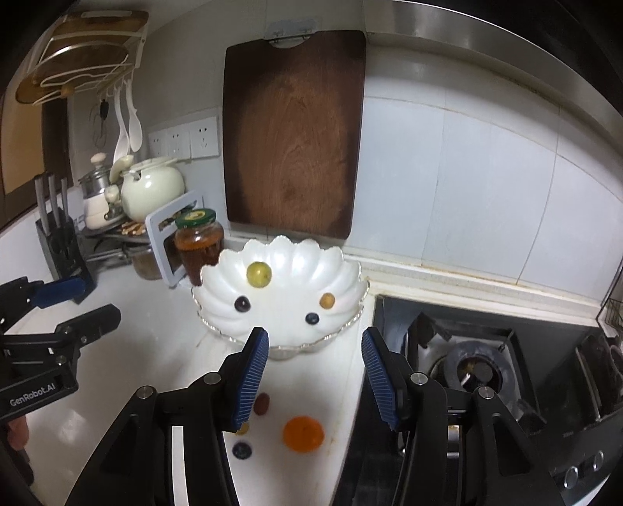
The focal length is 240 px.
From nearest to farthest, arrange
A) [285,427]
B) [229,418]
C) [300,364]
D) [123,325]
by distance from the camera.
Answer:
1. [229,418]
2. [285,427]
3. [300,364]
4. [123,325]

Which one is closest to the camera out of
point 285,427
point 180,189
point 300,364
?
point 285,427

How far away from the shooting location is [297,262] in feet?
1.609

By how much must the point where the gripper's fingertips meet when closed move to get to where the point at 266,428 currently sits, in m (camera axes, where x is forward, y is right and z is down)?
(0.107, -0.059, 0.155)

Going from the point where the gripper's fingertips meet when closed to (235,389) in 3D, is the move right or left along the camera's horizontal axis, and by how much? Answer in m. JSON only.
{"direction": "left", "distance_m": 0.028}

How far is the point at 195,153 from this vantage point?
455mm

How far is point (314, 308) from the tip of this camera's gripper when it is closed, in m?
0.280

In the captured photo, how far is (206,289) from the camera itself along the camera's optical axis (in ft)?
1.223

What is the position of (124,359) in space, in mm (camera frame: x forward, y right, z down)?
(285, -318, 153)

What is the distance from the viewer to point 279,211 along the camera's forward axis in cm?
45.2

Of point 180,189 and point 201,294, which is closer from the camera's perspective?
point 201,294

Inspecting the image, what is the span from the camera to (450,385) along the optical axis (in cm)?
22.9

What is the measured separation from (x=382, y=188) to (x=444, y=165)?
12.3 cm

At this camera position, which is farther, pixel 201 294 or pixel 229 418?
pixel 201 294

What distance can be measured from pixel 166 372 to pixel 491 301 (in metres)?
0.637

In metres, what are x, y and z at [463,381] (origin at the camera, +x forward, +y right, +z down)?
(0.239, 0.189, 0.145)

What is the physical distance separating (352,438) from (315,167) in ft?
1.336

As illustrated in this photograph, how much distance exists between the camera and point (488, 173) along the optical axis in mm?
321

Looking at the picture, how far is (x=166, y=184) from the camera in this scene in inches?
16.16

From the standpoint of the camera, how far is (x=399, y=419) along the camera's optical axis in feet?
0.202

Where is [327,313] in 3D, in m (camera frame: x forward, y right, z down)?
(0.397, 0.021, 0.076)

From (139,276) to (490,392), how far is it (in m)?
0.645

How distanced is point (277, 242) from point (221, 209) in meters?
0.171

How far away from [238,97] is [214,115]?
8.8 cm

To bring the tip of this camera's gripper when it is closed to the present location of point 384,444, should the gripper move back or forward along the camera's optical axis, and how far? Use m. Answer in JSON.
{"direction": "forward", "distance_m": 0.085}

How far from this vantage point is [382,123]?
34.0 cm

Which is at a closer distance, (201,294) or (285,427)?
(285,427)
